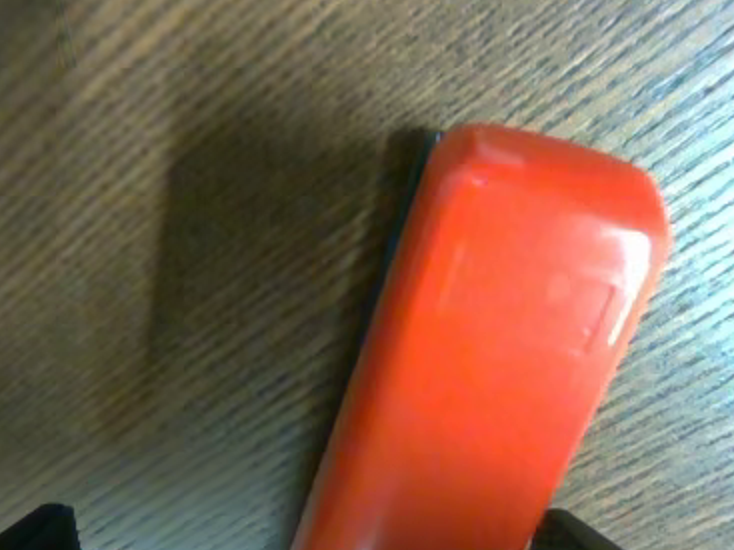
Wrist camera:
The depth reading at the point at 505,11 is 8.4 centimeters.
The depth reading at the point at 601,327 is 6.4 centimeters.
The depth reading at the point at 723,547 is 10.4 centimeters.
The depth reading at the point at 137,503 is 10.7 centimeters.
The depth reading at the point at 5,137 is 9.0 centimeters.
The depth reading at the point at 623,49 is 8.5 centimeters.
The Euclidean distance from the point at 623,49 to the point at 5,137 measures 8.5 centimeters.
